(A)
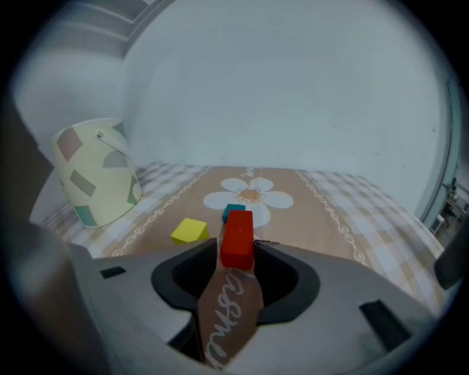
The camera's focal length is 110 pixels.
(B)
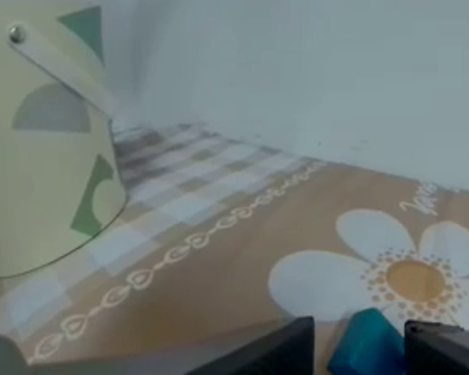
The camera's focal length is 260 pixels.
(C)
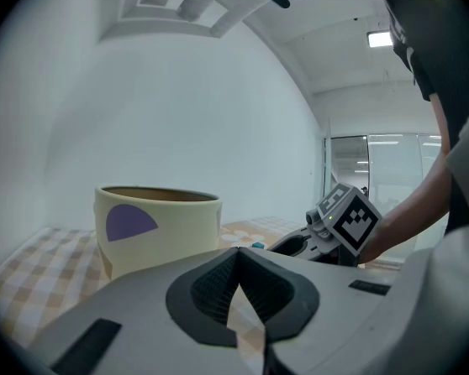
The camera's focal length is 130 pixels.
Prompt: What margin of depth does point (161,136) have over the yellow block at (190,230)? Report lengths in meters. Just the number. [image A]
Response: 0.301

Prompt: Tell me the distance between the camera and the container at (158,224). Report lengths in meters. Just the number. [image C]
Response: 0.098

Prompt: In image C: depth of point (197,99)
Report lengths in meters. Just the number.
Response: 0.492

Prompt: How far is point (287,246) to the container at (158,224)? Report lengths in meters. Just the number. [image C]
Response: 0.211

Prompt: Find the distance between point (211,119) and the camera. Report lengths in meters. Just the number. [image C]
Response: 0.553

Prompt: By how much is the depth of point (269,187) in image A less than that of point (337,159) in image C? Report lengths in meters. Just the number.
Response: 2.475

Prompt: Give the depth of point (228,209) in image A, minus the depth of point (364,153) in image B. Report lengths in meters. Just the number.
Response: -0.148

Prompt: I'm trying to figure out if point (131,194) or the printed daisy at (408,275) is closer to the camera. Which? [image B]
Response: printed daisy at (408,275)

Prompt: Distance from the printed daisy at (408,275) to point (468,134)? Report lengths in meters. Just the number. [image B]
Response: 0.215

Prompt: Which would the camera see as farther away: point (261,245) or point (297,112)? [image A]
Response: point (297,112)

